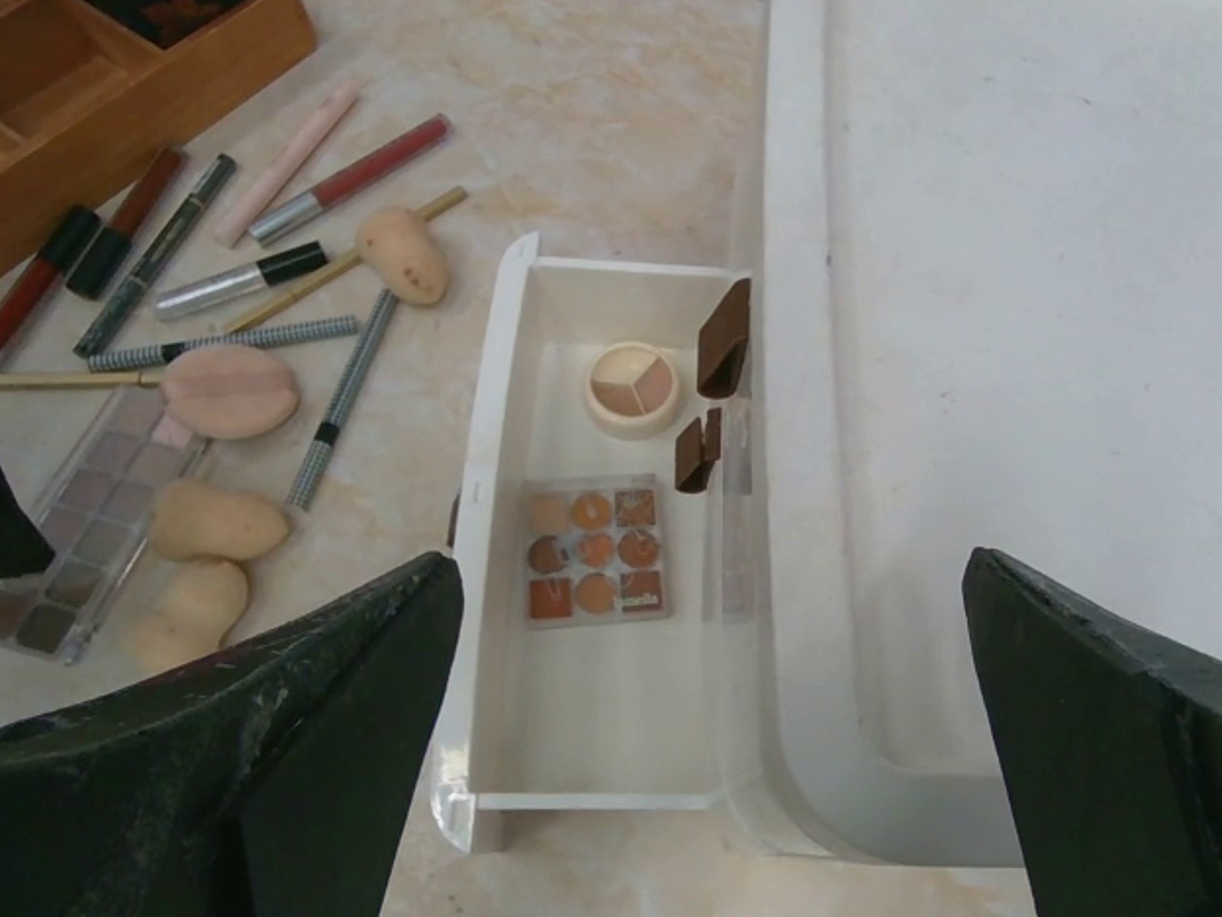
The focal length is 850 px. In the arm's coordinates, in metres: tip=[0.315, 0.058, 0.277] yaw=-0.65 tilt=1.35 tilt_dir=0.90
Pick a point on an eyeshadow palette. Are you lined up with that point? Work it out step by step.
Eyeshadow palette: pixel (34, 614)
Going straight down, the gripper lands at: (647, 764)
Gap right in the image: about -0.278 m
Gap up in the image: about 0.057 m
Image right, in the arm's axes = (cos(yaw), sin(yaw)) = (cos(-0.65), sin(-0.65)) = (0.796, -0.605)
Image up, in the arm's axes = (-sin(yaw), cos(yaw)) = (0.605, 0.796)
Move = gap right * image right + gap up * image up = -0.278 * (0.796, -0.605) + 0.057 * (0.605, 0.796) = (-0.187, 0.214) m
Goal = tip + move = (0.315, 0.058) + (-0.187, 0.214) = (0.128, 0.272) m
Length of the move = sqrt((-0.187)^2 + 0.214^2) = 0.284 m
Lined up (within 0.02 m)? 0.284 >= 0.02, so no
